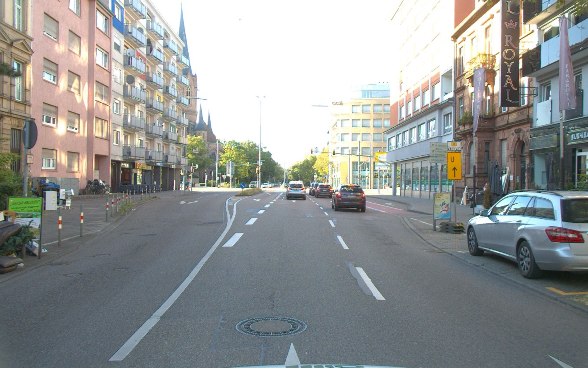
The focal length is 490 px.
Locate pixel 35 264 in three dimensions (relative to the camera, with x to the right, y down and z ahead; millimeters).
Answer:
(-5343, 1609, 10043)

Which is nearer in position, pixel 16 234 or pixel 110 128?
pixel 16 234

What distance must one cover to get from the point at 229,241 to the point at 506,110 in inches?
935

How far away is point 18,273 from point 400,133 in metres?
53.7

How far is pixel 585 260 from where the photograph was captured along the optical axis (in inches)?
301

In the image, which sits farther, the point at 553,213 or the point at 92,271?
the point at 92,271

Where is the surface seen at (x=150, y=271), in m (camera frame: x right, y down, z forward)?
(-2.71, 1.57, 9.02)

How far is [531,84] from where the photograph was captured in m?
27.8

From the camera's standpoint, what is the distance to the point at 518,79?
29408mm

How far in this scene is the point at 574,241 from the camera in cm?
781

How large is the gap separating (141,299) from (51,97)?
31.8m

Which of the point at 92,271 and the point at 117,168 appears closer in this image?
the point at 92,271

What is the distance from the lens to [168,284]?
7811mm

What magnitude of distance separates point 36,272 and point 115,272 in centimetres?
163

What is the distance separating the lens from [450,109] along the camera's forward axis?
1614 inches

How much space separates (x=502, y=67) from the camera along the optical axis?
89.2 ft

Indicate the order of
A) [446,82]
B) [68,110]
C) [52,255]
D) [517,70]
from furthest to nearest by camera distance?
[446,82]
[68,110]
[517,70]
[52,255]

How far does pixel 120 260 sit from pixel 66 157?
2936 centimetres

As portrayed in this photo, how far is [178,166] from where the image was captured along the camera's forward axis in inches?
2786

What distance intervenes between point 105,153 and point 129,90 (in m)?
10.8

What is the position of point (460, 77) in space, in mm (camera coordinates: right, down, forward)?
(12872, -7833, 39304)

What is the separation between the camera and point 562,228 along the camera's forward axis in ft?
25.9

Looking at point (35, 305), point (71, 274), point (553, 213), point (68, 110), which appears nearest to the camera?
point (35, 305)
